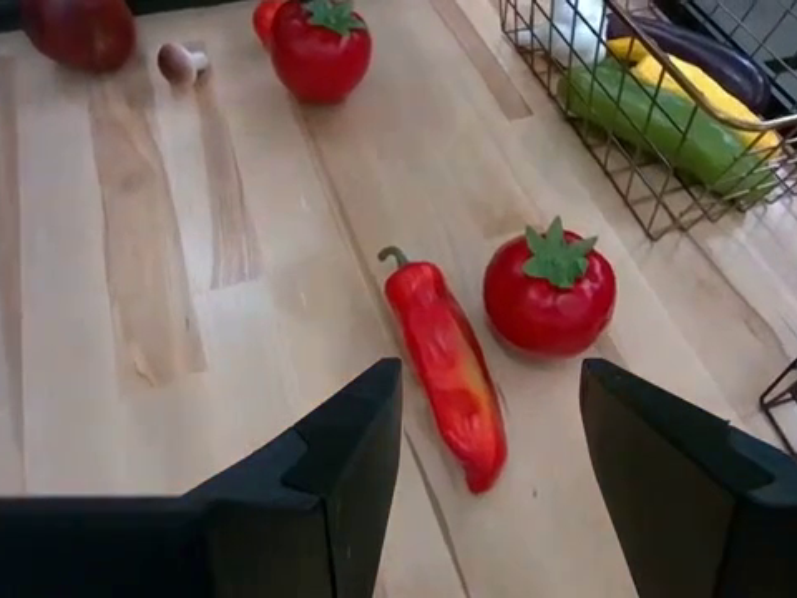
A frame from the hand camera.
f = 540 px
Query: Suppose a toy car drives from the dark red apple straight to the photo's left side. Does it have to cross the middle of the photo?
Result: no
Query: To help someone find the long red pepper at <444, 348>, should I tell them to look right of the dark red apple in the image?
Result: yes
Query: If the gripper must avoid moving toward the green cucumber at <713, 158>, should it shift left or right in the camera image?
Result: left
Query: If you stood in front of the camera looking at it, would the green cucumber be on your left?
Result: yes
